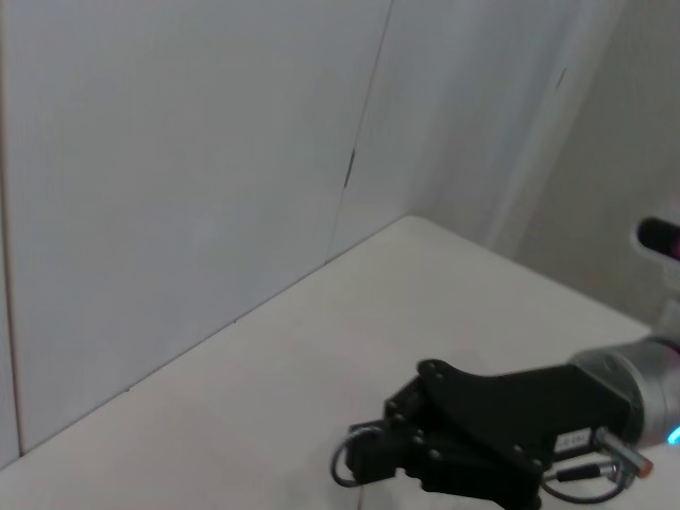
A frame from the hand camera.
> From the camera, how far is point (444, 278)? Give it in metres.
About 0.801m
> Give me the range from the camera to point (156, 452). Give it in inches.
About 19.6in
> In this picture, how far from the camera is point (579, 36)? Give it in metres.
About 1.245m
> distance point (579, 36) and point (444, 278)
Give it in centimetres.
About 71.2cm
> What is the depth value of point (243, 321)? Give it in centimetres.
About 64.3cm
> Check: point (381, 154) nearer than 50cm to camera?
No
